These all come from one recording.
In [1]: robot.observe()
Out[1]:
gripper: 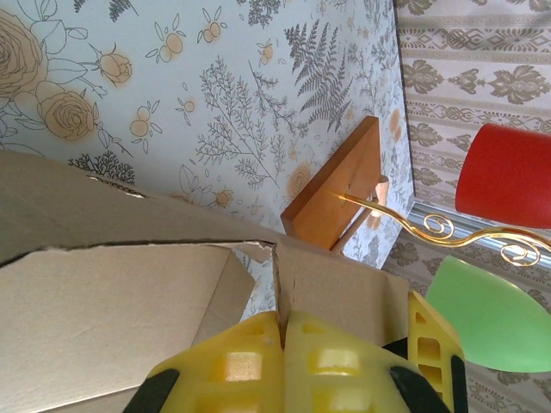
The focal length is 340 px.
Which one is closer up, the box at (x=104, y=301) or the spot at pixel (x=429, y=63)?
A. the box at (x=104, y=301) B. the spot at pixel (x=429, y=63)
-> A. the box at (x=104, y=301)
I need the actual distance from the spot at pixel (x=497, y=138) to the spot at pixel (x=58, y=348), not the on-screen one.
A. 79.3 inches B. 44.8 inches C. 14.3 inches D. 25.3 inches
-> C. 14.3 inches
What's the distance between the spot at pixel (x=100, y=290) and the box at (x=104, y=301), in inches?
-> 0.4 inches
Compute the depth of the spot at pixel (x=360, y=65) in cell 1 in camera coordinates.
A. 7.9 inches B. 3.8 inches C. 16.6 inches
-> C. 16.6 inches
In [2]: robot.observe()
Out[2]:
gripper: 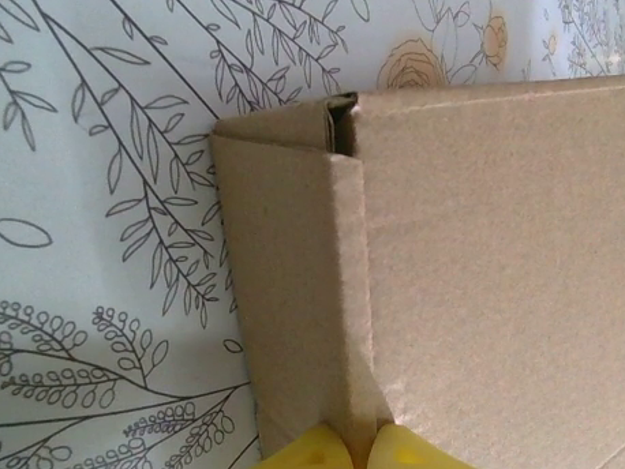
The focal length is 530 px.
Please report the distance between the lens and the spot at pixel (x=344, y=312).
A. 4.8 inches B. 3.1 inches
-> B. 3.1 inches
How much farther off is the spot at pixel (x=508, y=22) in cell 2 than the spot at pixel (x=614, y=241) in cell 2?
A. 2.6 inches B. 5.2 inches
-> A. 2.6 inches
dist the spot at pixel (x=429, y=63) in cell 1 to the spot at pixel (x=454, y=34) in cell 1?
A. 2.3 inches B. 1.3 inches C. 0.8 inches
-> A. 2.3 inches
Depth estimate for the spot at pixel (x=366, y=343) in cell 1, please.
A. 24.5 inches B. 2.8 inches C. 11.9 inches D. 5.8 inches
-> B. 2.8 inches
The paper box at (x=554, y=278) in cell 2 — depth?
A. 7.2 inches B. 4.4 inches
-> B. 4.4 inches
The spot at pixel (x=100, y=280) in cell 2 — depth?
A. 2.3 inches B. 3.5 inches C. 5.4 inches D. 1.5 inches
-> B. 3.5 inches
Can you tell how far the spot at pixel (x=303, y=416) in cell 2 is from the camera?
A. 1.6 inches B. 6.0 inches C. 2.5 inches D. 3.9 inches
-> D. 3.9 inches
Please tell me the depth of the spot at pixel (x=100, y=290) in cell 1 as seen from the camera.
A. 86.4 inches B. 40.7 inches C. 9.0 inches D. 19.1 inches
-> C. 9.0 inches
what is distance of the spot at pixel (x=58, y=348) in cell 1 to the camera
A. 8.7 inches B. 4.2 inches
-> A. 8.7 inches
